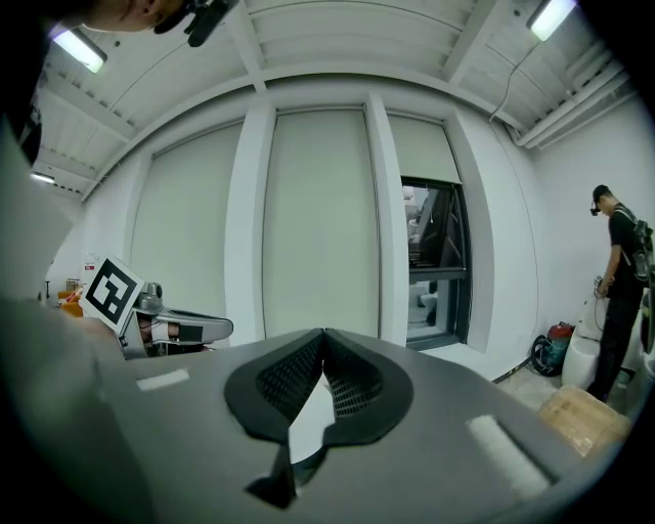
point [269, 258] depth (from camera): 101 centimetres.
dist point [452, 253] to point [189, 236]: 233 centimetres.
point [189, 236] z-depth: 105 centimetres.
farther from viewpoint point [428, 294] vs point [363, 130]: Point [428, 294].
camera range to point [335, 156]: 105 centimetres.
depth of point [268, 190]: 104 centimetres.
point [452, 253] distance from lens: 119 centimetres.
